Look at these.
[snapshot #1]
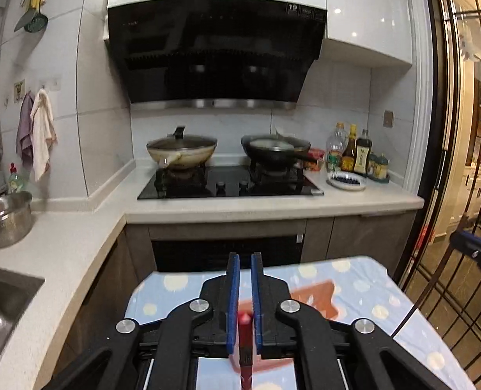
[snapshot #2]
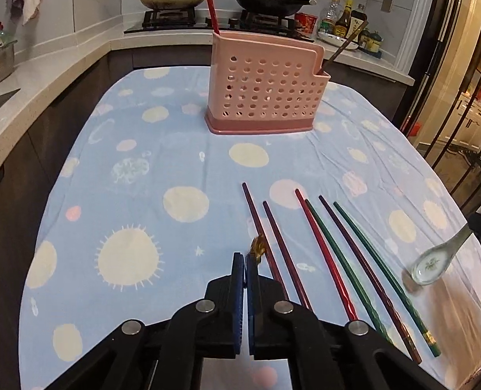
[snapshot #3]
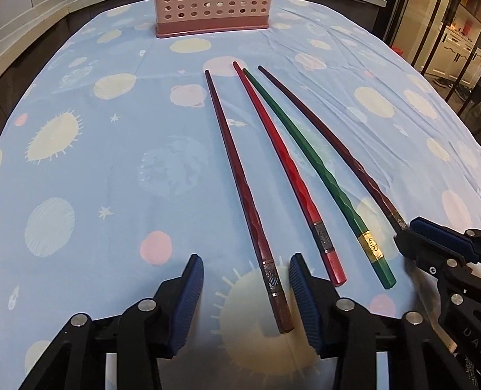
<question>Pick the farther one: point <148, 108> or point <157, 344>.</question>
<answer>Point <148, 108>.</answer>
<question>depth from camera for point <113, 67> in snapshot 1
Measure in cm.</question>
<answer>86.2 cm.</answer>
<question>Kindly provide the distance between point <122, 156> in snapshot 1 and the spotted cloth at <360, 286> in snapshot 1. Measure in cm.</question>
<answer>116.1 cm.</answer>
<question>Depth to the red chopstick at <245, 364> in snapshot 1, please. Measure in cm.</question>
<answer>10.2 cm.</answer>
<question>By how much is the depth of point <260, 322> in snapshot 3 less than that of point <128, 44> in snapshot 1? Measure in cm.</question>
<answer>64.7 cm.</answer>
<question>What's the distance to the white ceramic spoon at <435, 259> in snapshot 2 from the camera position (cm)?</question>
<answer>18.8 cm.</answer>
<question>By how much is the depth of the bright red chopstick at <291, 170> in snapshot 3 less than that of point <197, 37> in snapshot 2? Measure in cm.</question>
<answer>50.9 cm.</answer>
